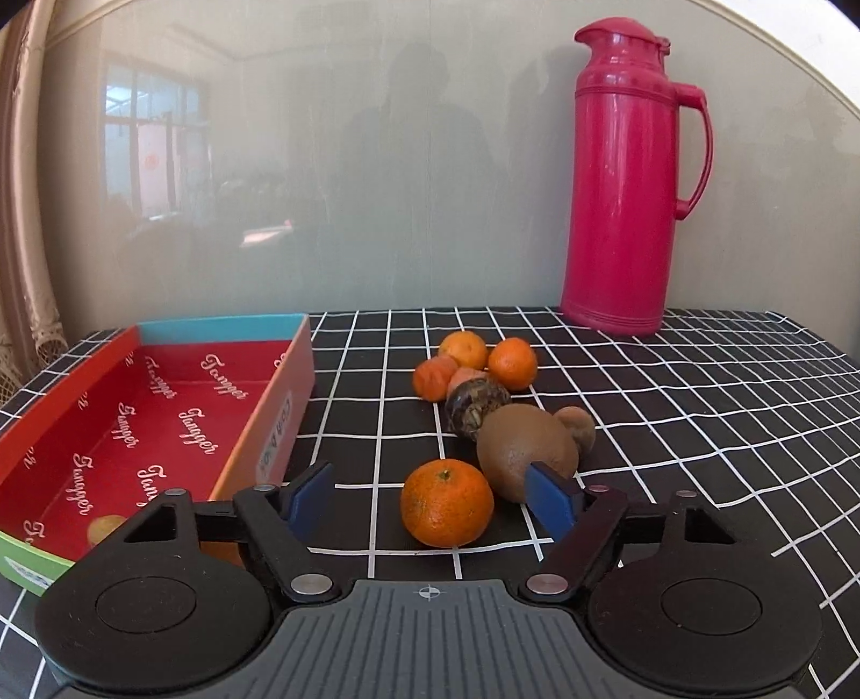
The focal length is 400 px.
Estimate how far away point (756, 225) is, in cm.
47.5
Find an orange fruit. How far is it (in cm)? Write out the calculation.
Position in the image: (446, 498)
Endpoints: (400, 509), (493, 496)
Apparent span = √((493 - 400)² + (509 - 496)²) = 94 px
Real span ≈ 4.1 cm
Depth = focal length · real span / apparent span = 400 · 4.1 / 94 = 17.4 cm
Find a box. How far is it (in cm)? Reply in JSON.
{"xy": [195, 404], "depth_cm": 27.4}
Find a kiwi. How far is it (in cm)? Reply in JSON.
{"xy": [517, 435], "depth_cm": 19.0}
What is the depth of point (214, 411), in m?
0.267
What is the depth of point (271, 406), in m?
0.191
